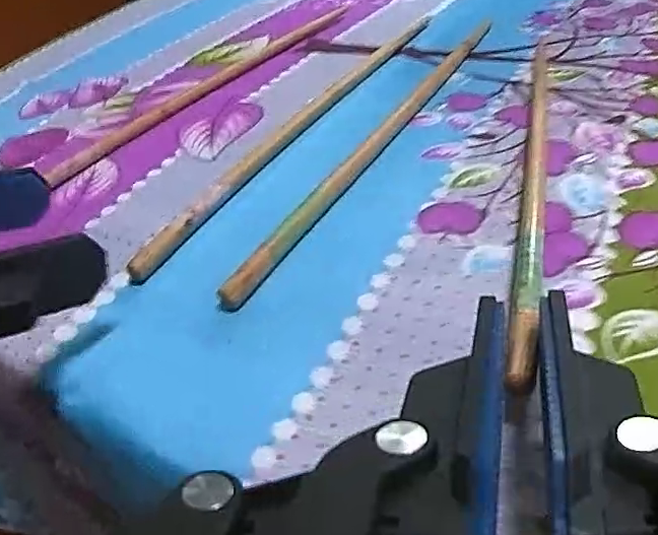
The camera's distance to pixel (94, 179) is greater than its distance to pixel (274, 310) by 3.2 inches.
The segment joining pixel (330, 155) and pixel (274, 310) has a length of 3.3 inches.
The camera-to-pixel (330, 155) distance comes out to 9.1 inches.
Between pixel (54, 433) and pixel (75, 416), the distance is 0.3 inches.
